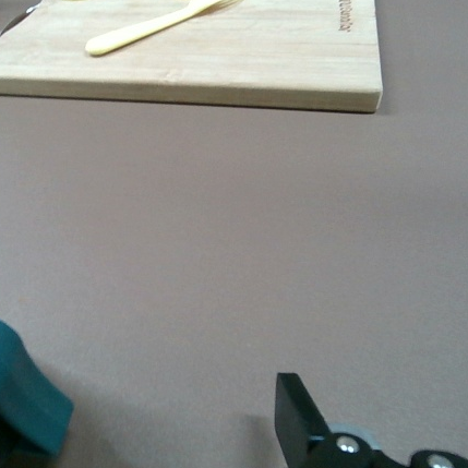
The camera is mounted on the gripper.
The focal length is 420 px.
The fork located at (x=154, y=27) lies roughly 30.7 cm from the fingertips.
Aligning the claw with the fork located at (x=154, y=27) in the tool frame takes 1.1 cm left and 22.1 cm up.
